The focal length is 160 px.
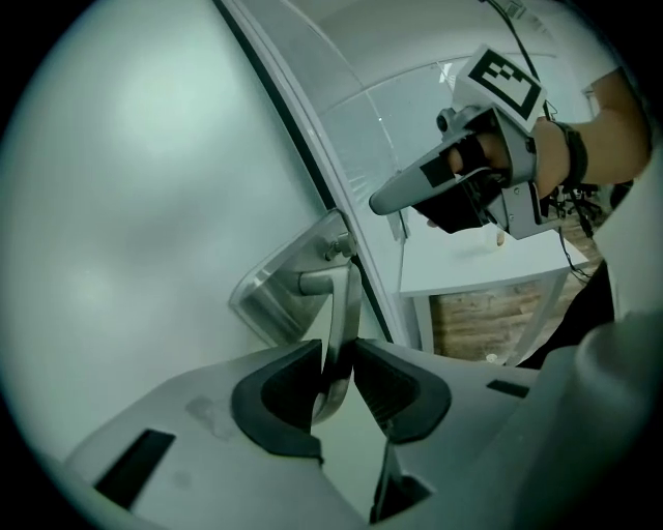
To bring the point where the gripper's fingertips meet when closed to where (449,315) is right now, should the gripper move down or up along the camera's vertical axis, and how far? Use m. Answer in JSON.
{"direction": "down", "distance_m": 0.349}

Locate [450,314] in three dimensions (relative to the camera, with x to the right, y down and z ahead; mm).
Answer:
(916, 395, 1046)

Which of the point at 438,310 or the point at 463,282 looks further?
the point at 438,310

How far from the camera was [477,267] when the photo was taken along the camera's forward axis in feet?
1.156

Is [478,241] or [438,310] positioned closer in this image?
[478,241]

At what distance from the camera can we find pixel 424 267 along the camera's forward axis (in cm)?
47.2

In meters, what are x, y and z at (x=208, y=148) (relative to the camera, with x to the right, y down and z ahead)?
(-0.109, -0.101, 0.096)

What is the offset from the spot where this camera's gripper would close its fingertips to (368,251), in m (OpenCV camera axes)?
(0.050, -0.076, 0.152)

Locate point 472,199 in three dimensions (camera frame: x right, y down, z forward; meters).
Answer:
(0.142, -0.067, 0.122)

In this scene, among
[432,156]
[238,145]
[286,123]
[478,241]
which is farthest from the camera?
[478,241]

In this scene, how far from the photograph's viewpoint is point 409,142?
1727 millimetres

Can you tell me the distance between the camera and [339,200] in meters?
0.214

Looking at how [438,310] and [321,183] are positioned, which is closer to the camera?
[321,183]

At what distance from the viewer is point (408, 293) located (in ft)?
1.410

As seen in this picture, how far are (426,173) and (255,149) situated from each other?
0.562 ft

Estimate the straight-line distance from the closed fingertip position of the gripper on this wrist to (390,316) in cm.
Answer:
24.2

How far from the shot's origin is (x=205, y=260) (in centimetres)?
9.5

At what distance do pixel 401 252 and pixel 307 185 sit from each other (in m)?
0.489

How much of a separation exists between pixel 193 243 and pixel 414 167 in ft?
0.584

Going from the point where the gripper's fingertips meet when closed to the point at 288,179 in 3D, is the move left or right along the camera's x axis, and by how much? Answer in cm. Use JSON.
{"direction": "left", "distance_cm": 6.4}

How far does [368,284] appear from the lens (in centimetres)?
27.6

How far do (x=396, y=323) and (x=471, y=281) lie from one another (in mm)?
234

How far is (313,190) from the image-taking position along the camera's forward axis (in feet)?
0.700

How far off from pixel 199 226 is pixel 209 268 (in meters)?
0.033

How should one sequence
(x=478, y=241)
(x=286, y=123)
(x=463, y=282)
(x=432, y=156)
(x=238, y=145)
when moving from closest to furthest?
1. (x=432, y=156)
2. (x=238, y=145)
3. (x=286, y=123)
4. (x=463, y=282)
5. (x=478, y=241)

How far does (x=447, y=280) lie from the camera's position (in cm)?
38.3
